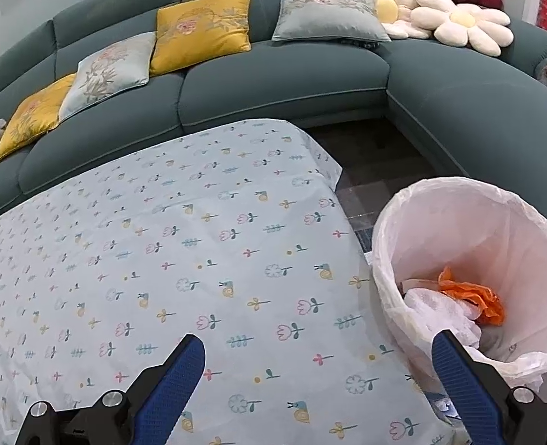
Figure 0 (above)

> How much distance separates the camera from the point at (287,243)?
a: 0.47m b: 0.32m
b
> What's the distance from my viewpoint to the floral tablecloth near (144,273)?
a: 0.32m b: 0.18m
a
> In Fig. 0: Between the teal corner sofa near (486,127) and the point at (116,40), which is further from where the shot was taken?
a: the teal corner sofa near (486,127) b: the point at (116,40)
b
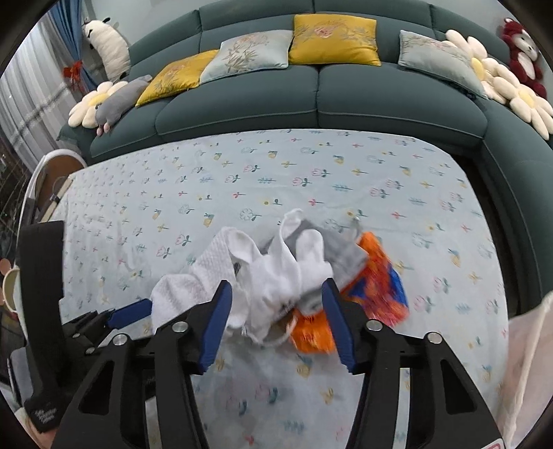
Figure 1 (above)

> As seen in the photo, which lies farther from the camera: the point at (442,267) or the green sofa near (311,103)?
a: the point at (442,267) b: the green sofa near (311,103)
b
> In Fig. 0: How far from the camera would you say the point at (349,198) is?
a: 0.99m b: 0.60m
a
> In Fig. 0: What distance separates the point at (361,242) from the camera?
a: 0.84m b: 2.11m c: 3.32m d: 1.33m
a
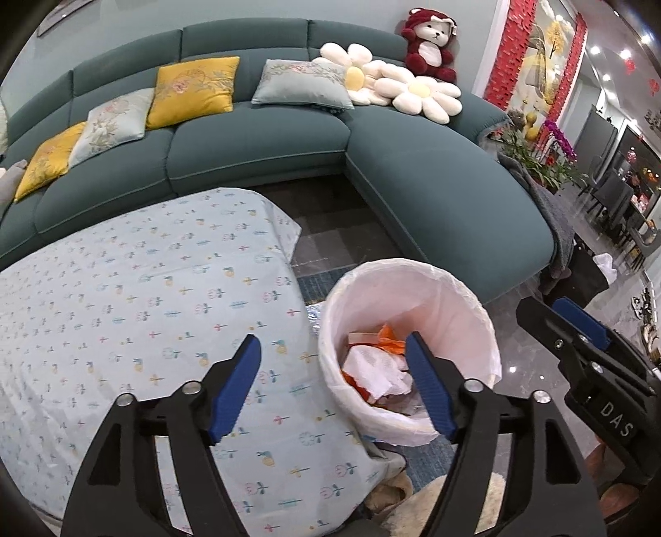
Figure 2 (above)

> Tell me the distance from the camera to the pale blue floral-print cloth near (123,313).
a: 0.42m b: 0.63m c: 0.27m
c
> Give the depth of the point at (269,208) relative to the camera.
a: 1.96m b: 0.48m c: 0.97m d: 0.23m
b
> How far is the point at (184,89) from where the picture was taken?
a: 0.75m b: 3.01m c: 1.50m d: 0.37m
a
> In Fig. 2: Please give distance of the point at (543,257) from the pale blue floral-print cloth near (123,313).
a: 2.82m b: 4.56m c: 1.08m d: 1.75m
c
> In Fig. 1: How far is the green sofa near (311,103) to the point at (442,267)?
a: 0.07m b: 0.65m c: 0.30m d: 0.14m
b
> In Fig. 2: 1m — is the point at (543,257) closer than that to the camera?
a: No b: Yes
b
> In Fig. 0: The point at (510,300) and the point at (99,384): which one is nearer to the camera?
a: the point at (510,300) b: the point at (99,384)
b
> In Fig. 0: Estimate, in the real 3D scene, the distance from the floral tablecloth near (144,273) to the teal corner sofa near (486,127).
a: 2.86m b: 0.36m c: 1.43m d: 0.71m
d
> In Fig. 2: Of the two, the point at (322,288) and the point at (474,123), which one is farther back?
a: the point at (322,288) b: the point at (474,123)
b
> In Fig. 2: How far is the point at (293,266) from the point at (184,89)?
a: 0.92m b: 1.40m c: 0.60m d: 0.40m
a
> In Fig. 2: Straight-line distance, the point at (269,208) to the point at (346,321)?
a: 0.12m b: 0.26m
b
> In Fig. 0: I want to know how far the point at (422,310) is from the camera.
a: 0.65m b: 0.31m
b
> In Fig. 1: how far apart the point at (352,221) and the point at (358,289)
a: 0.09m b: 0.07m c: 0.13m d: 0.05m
a
